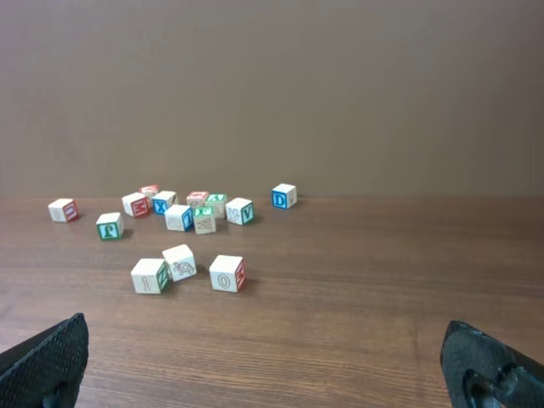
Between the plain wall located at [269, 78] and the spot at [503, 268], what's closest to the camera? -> The spot at [503, 268]
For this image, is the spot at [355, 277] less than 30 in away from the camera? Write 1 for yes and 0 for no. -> 1
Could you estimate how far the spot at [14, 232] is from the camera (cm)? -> 59.2 cm
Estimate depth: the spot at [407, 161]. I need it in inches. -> 23.1 in
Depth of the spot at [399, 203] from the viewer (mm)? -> 582 mm
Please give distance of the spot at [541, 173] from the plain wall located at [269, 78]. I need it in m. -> 0.438 m
